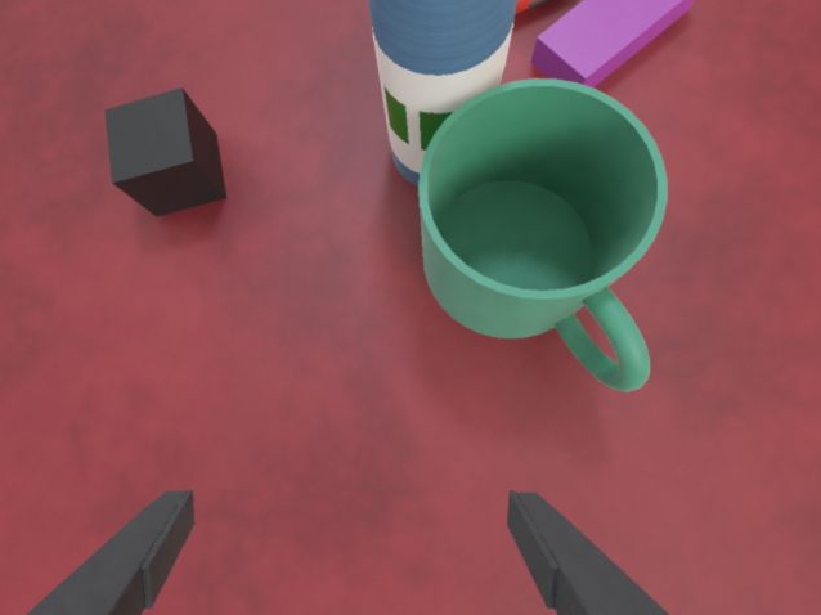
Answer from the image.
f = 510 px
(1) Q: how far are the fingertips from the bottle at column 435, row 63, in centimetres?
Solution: around 14.4 cm
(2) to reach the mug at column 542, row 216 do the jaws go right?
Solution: yes
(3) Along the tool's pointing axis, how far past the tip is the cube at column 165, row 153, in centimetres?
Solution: around 14.4 cm
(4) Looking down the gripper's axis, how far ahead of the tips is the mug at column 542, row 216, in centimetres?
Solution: around 14.2 cm
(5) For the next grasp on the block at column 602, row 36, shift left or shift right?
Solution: right
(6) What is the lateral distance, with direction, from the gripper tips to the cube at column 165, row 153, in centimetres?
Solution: left 9.1 cm
